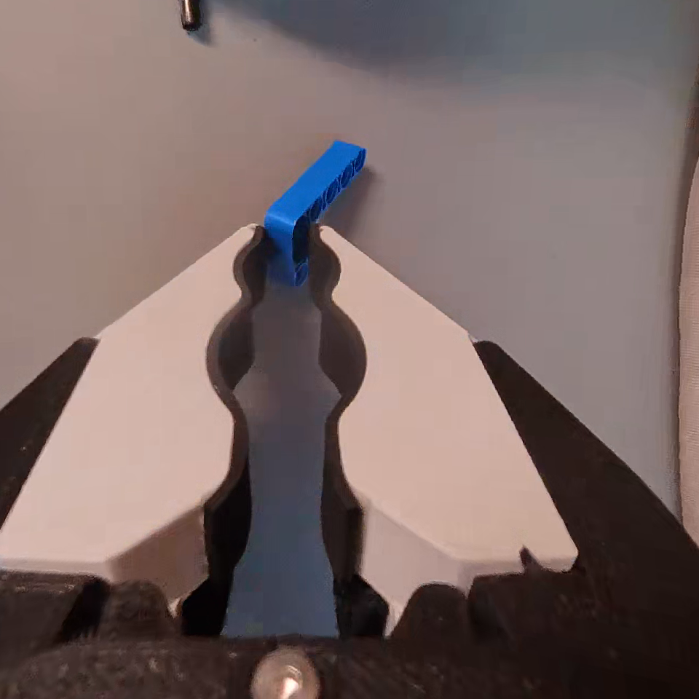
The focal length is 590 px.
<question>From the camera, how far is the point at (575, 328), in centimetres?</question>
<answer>21.1 cm.</answer>
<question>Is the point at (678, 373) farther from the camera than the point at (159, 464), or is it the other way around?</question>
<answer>The point at (678, 373).</answer>
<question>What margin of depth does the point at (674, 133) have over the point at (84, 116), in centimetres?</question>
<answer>9.8 cm.</answer>
